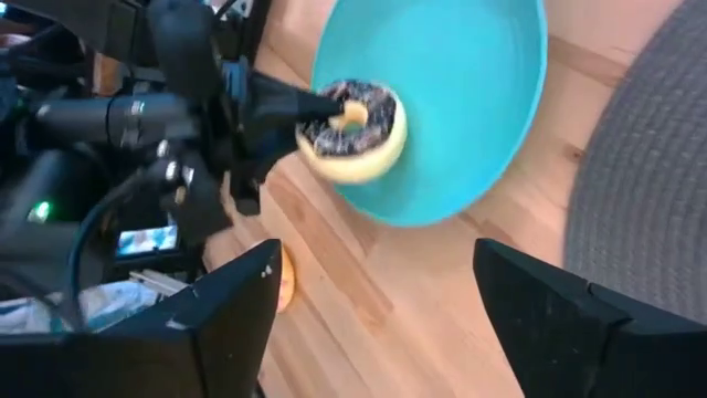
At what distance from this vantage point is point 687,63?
16.0 cm

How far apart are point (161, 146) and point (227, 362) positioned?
0.584 ft

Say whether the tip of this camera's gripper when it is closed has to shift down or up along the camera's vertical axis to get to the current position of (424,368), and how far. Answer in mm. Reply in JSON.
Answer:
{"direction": "down", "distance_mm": 112}

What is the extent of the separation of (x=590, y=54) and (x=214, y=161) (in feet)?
0.76

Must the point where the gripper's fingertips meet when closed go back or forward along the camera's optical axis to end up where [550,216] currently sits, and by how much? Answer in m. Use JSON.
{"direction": "forward", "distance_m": 0.096}

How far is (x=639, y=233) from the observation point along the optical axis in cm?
17.6

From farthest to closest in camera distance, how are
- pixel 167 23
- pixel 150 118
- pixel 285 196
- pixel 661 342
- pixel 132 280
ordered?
pixel 132 280
pixel 285 196
pixel 150 118
pixel 167 23
pixel 661 342

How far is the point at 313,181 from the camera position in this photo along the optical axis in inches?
14.55

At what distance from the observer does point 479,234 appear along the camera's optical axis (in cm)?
23.8

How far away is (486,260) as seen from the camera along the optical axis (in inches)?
3.92

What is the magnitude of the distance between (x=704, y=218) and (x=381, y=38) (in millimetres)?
230

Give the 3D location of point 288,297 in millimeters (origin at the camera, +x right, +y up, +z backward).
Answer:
(-69, -110, -405)

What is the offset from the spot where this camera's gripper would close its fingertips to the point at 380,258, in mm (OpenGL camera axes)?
(15, -31, -196)

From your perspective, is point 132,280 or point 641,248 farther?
point 132,280

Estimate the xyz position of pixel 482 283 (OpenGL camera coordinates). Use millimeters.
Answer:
(38, -24, -103)

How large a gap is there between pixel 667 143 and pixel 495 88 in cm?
9.1

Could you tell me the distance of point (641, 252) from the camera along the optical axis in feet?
0.58

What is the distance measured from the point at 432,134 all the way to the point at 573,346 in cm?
20.5

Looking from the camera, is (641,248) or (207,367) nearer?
(207,367)

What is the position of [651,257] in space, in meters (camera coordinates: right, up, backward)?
(0.146, -0.028, -0.173)

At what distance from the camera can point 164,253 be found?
0.56 metres

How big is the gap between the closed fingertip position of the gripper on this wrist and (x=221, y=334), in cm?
5.5

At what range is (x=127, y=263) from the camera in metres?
0.52

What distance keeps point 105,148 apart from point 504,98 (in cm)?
25.1

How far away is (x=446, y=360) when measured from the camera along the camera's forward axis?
0.26 metres

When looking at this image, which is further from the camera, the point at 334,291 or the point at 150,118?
the point at 334,291

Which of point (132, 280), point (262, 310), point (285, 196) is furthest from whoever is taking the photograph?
point (132, 280)
